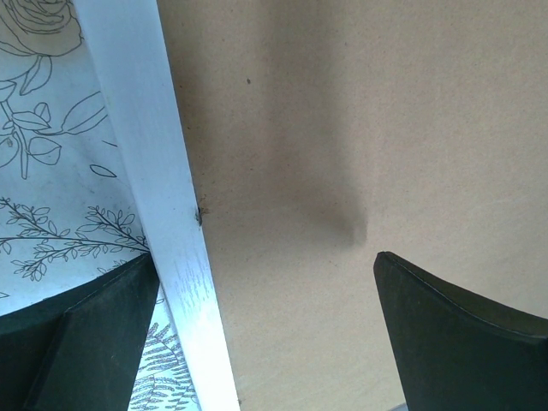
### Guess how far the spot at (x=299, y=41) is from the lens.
12.7 centimetres

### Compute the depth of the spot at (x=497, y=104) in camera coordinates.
17.1 centimetres

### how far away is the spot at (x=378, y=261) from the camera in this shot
14.3 centimetres

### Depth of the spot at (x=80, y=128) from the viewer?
11.6 centimetres

